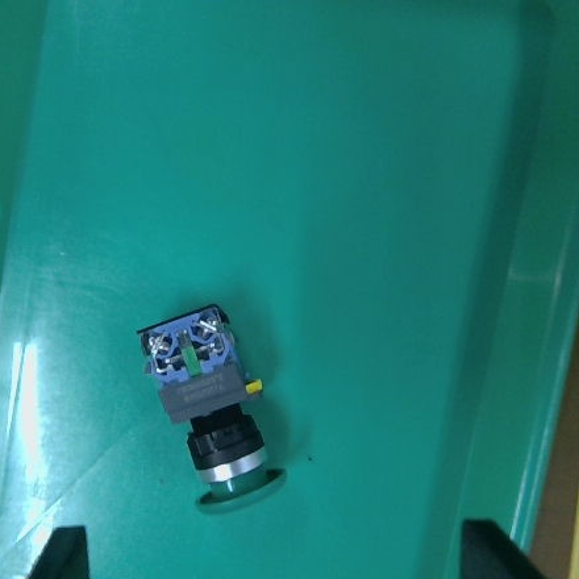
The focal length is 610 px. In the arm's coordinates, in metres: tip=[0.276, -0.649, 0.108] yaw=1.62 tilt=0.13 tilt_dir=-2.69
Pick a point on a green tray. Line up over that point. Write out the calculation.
Green tray: at (370, 176)
Spot straight below the gripper: (267, 465)
Error right in the image ≈ 0.046 m
Error up in the image ≈ 0.115 m
Image right, in the arm's axes = (cos(yaw), sin(yaw)) = (cos(1.62), sin(1.62)) = (-0.049, 0.999)
Image up, in the arm's axes = (-sin(yaw), cos(yaw)) = (-0.999, -0.049)
Move = error right × image right + error up × image up = 0.046 × (-0.049, 0.999) + 0.115 × (-0.999, -0.049) = (-0.117, 0.040) m
Target = tip + move = (0.276, -0.649) + (-0.117, 0.040) = (0.159, -0.609) m
Length of the move = √((-0.117)² + 0.040²) = 0.124 m
Already lined up (within 0.02 m)? 0.124 ≥ 0.02, so no
